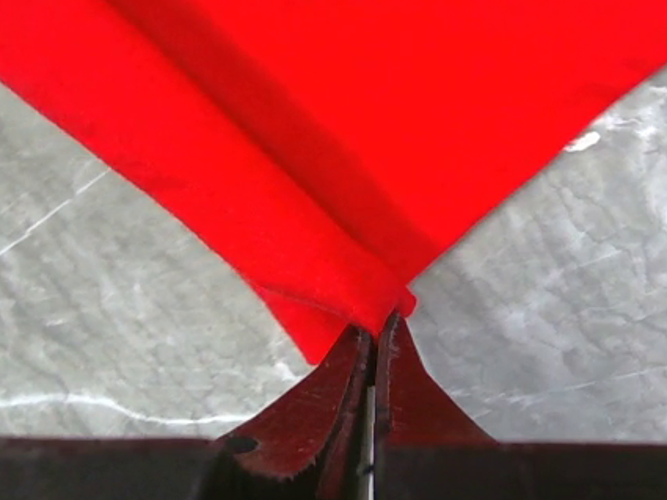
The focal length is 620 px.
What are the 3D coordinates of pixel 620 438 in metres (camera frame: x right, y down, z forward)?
(0.085, 0.056, 0.175)

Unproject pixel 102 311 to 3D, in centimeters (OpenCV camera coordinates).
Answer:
(-6.8, 1.8, 19.1)

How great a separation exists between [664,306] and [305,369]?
104 mm

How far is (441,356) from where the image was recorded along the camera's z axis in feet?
0.579

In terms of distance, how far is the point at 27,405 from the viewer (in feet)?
0.680

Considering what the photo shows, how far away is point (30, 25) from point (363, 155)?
0.293 ft

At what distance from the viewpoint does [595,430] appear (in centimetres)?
17.5

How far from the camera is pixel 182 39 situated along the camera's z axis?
161 mm

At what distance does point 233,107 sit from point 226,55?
0.013 m

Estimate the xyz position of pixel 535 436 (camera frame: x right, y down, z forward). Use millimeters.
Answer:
(61, 56, 179)

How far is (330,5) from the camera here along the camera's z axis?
149 millimetres

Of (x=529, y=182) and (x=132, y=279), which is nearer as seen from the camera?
(x=529, y=182)

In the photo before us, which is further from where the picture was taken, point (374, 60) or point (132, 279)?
point (132, 279)

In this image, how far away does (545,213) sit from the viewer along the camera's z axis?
0.159 meters

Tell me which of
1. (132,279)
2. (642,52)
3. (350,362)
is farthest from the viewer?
(132,279)

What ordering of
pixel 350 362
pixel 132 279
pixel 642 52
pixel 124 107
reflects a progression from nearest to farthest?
pixel 350 362 < pixel 642 52 < pixel 124 107 < pixel 132 279

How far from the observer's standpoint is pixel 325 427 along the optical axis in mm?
82

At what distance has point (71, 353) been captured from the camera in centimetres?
19.8

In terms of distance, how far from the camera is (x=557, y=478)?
3.1 centimetres

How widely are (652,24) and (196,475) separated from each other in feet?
0.482

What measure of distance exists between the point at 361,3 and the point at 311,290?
7.0cm

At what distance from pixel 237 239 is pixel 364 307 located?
4.2cm

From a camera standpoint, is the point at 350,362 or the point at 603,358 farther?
the point at 603,358
